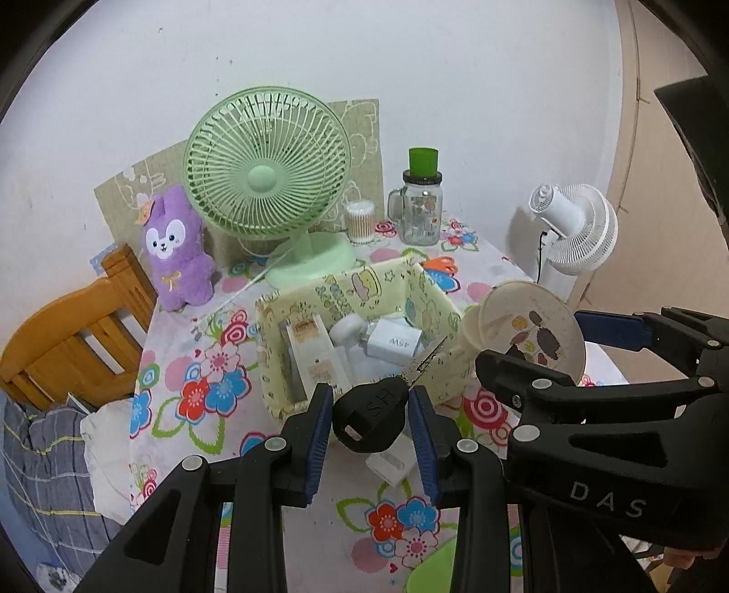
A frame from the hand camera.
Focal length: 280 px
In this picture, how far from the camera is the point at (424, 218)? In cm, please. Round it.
48cm
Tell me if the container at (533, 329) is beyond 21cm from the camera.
nope
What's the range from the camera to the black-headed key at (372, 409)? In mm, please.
117mm
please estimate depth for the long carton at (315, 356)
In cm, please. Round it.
29cm
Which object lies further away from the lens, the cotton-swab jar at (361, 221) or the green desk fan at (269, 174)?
the cotton-swab jar
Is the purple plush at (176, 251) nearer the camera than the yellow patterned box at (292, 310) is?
nope
